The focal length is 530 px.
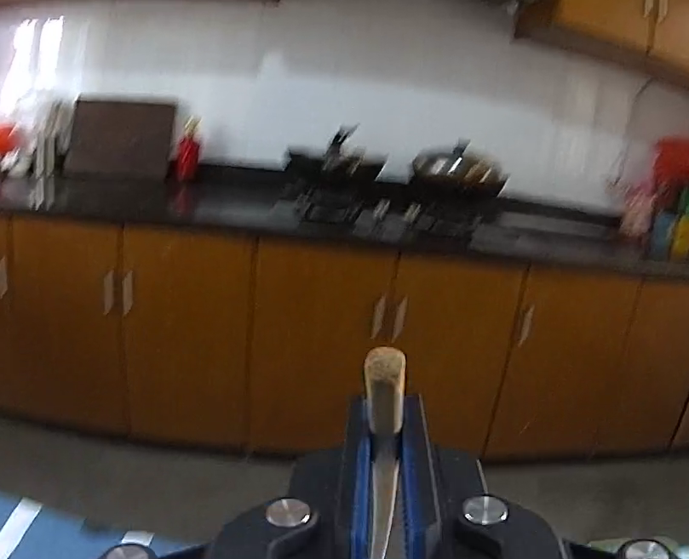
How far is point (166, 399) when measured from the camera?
148.9 centimetres

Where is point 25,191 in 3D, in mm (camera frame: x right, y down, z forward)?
(-1052, -286, 1477)

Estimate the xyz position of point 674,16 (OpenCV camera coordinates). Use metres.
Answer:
(1.157, -0.952, 1.420)

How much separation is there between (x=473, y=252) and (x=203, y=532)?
106.4cm

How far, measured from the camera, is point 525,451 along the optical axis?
1629mm

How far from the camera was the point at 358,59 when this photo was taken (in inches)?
70.60

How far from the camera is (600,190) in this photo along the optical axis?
77.53 inches

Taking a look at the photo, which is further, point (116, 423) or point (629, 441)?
point (629, 441)

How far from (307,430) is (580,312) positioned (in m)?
0.910

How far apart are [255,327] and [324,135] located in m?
0.800

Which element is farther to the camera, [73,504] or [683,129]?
[683,129]

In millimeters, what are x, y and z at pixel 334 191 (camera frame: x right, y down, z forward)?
(-32, -269, 1581)

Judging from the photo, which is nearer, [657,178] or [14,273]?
[14,273]

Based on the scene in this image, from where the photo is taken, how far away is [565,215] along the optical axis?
78.14 inches

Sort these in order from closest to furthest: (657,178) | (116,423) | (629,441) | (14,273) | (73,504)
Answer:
(73,504), (14,273), (116,423), (629,441), (657,178)

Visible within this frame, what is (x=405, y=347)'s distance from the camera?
1.483 meters

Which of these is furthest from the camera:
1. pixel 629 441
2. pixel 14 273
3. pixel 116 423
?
pixel 629 441

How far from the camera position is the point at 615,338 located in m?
1.518

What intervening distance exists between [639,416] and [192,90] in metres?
2.017

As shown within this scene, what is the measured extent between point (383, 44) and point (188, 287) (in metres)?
1.115

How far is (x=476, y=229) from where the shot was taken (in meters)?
1.639

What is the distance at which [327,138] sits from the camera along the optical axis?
1865 mm

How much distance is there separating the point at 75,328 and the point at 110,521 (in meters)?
0.563
